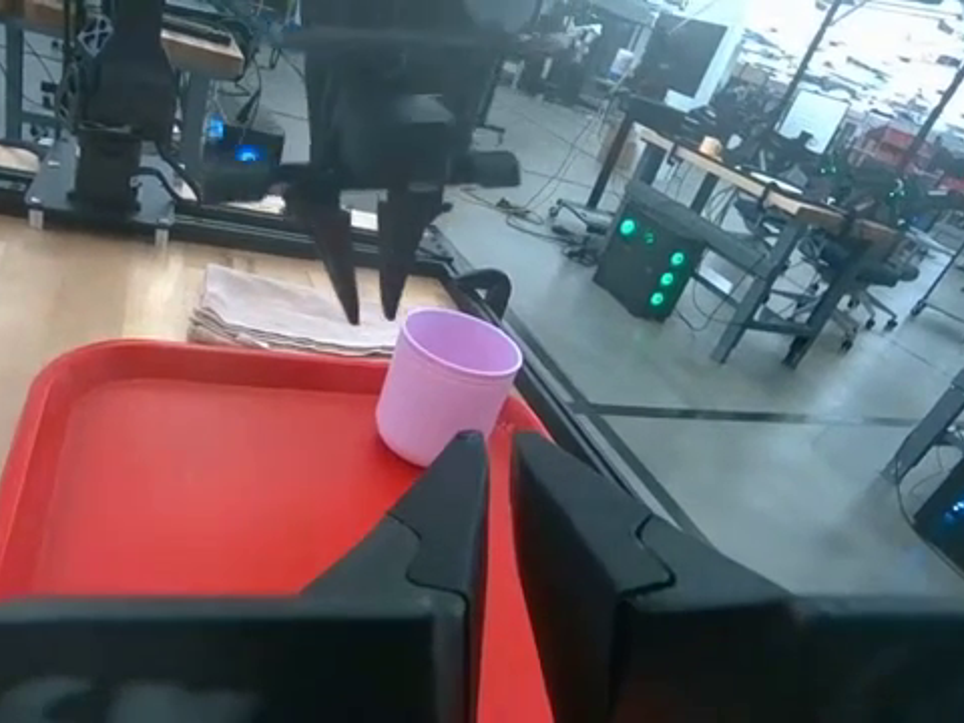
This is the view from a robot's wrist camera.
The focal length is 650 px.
Q: L/R offset to the lilac cup from the tips (cm)?
A: Left: 0.5 centimeters
Q: By how much should the gripper move forward to bring its tips level with the lilac cup?
(A) 9.5 centimeters
(B) 16.6 centimeters
(C) 29.0 centimeters
(D) 50.6 centimeters
A: (C) 29.0 centimeters
